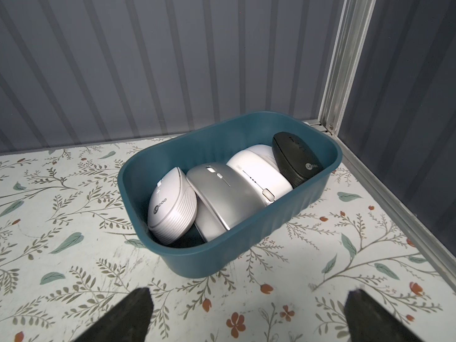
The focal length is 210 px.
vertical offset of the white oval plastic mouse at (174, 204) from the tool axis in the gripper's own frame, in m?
Down by 0.026 m.
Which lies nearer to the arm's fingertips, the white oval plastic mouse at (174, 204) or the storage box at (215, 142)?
The white oval plastic mouse.
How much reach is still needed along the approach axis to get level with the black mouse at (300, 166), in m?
0.180 m.
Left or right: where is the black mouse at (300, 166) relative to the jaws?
Right.
